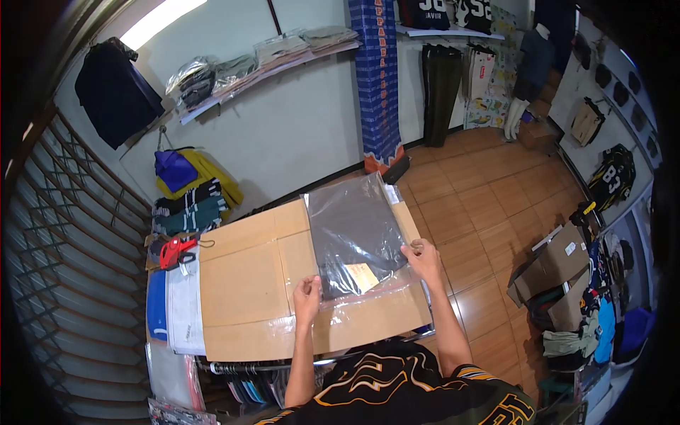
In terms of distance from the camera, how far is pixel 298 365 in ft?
1.369

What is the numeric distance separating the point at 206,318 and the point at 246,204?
1386 millimetres

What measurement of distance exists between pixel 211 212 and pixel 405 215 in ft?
2.974

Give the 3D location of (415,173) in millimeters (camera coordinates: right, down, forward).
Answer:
(724, -404, 1852)

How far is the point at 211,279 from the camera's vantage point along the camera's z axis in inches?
27.02

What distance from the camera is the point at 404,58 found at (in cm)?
134.7

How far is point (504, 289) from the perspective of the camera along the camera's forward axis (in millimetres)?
1226

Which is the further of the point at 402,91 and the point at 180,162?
the point at 402,91

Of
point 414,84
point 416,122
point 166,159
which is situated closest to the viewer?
point 166,159

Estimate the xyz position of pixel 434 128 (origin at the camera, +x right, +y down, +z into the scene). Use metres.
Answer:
(0.872, -0.792, 1.668)

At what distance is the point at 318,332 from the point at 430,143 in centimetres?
184.3

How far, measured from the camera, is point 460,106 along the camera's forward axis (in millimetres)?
1729

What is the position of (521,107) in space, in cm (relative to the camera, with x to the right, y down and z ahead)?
(195.5, -116.1, 142.3)

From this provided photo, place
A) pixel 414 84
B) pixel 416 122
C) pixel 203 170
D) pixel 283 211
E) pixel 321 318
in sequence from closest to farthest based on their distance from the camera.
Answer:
pixel 321 318, pixel 283 211, pixel 203 170, pixel 414 84, pixel 416 122

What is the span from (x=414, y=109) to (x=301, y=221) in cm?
159.4

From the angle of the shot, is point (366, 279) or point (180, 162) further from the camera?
point (180, 162)

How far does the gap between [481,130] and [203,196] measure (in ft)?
8.706

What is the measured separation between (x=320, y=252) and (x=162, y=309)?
2.632 feet

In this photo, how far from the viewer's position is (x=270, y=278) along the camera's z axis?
0.642 meters

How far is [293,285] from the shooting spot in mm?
611

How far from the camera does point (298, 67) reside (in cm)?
125.5

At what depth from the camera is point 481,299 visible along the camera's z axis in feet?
4.150

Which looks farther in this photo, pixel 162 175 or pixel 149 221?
pixel 149 221
